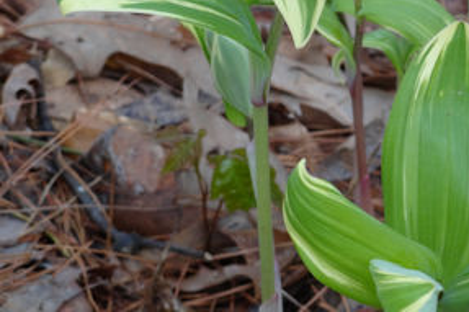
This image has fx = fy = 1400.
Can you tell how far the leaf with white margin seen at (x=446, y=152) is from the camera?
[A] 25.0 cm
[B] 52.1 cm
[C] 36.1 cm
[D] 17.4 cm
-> B
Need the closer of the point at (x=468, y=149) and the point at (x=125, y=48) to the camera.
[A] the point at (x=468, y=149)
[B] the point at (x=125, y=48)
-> A
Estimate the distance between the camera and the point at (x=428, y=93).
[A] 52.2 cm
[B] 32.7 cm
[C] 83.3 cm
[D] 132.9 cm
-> A
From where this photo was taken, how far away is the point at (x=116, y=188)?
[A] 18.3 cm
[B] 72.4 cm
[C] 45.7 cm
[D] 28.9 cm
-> B
